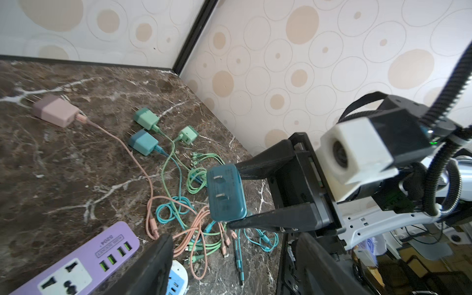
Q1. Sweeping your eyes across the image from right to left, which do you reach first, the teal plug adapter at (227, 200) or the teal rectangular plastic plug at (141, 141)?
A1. the teal plug adapter

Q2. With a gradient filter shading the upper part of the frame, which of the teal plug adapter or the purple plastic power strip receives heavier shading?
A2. the teal plug adapter

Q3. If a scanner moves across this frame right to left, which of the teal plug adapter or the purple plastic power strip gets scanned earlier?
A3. the teal plug adapter

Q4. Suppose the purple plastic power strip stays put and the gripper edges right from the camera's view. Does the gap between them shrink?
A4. no

